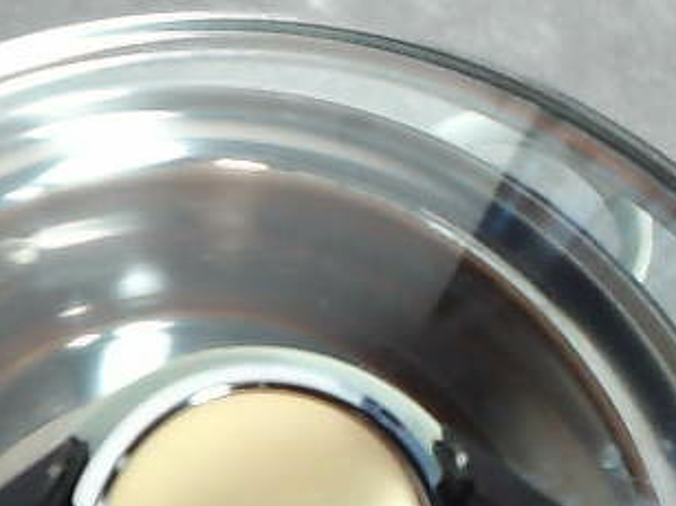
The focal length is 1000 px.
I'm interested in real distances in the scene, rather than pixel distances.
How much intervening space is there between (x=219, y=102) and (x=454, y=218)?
0.050 m

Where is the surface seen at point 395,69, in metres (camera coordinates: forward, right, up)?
(0.196, 0.011, 0.036)

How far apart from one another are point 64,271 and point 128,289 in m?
0.012

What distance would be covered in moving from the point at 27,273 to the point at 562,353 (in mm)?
98

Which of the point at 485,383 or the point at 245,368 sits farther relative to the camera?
the point at 485,383

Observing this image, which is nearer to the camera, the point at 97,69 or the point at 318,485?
the point at 318,485

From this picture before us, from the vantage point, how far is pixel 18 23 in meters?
0.432

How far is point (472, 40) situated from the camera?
463mm

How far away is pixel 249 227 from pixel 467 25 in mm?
306

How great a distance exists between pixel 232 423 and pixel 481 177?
3.73 inches

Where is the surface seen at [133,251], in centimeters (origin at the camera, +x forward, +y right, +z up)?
(18.7, -3.9, 0.0)

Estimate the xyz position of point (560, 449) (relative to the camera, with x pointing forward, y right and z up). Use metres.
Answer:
(0.178, 0.039, -0.034)

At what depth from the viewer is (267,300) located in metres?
0.190

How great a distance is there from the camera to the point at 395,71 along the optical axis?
0.195 metres

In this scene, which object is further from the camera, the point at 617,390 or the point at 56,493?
the point at 617,390

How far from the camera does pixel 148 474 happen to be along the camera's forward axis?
0.342 ft

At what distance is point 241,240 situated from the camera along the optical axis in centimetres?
18.9

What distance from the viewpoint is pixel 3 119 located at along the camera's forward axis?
18.5 cm

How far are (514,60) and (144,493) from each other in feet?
1.273

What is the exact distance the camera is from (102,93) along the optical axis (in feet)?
0.624

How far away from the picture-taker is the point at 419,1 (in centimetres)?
47.2
